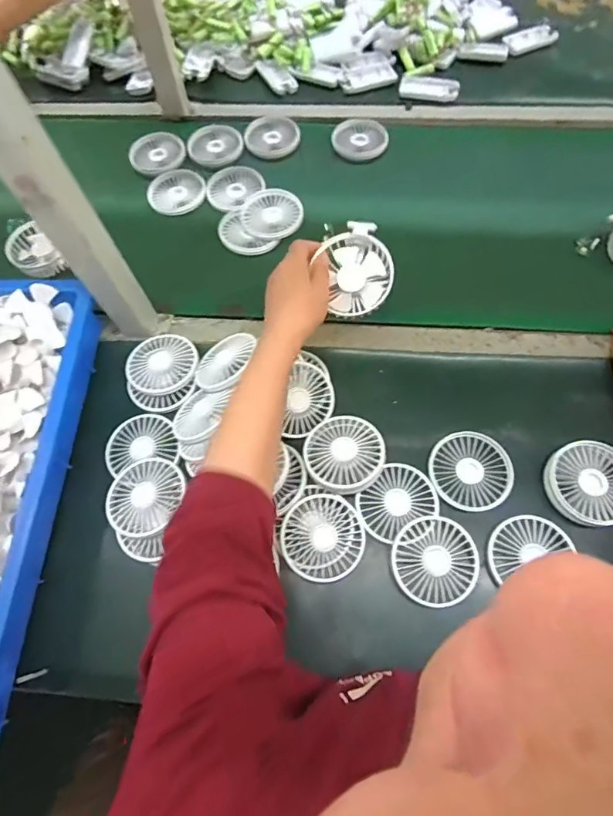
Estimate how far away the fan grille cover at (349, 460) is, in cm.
51.1
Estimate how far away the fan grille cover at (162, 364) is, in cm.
57.8
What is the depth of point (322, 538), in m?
0.471
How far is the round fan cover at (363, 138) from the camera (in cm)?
74.5
